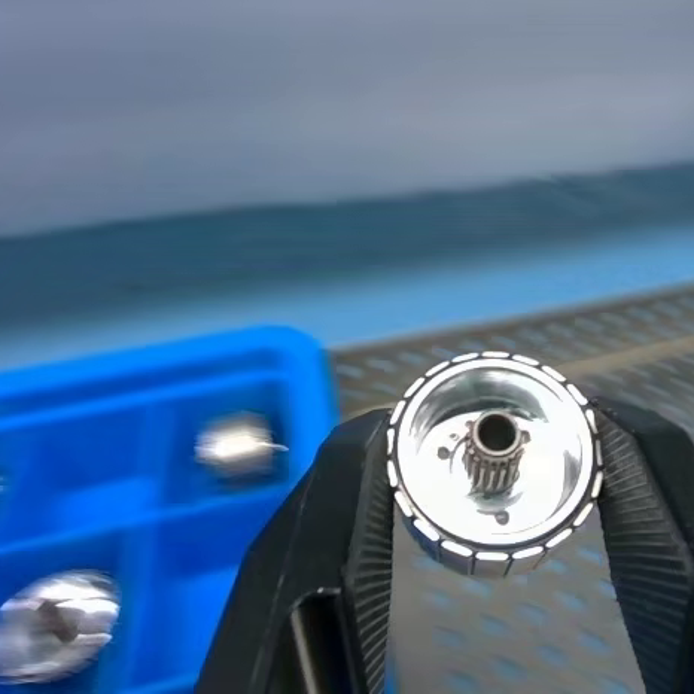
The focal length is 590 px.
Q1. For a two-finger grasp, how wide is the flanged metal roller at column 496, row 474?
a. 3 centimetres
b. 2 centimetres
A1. a. 3 centimetres

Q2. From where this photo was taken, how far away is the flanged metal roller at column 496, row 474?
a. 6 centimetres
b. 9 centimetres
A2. b. 9 centimetres

